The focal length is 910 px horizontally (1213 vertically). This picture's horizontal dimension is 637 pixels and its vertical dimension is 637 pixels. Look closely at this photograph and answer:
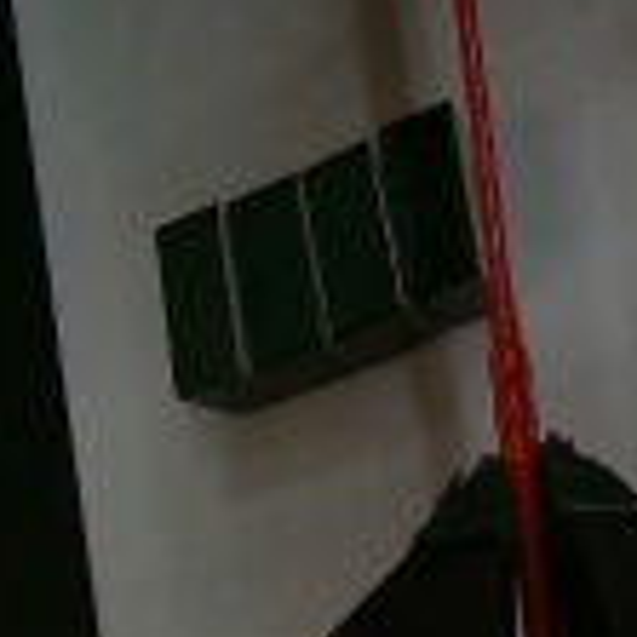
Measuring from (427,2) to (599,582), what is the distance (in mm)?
210

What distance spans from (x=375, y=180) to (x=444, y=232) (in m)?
0.022

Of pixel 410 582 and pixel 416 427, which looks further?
pixel 416 427

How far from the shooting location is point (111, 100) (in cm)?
32.0

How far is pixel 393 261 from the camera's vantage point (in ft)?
0.770

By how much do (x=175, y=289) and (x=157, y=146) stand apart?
0.065 meters

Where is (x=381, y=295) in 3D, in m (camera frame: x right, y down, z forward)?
(0.017, -0.004, 0.235)

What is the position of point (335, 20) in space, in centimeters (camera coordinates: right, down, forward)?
(0.6, -7.0, 29.3)

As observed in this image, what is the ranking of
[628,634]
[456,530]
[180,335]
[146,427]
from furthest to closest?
[146,427], [180,335], [456,530], [628,634]

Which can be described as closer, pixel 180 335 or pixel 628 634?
pixel 628 634

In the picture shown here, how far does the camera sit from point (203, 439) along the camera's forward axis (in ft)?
0.950

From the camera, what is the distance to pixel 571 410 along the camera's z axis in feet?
0.811

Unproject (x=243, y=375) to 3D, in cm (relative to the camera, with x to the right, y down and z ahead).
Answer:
(-1.9, 1.2, 24.8)

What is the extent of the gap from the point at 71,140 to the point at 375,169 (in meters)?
0.129

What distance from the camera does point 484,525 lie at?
0.358 ft

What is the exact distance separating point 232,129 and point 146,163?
3.1 cm

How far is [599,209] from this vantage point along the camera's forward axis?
0.827 feet

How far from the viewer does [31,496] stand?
0.311 m

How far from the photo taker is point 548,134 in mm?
261

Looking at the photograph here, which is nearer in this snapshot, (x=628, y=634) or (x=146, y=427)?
(x=628, y=634)

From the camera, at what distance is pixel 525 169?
0.263 m

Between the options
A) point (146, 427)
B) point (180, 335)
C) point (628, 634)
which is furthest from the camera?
point (146, 427)

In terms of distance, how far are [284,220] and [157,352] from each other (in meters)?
0.072
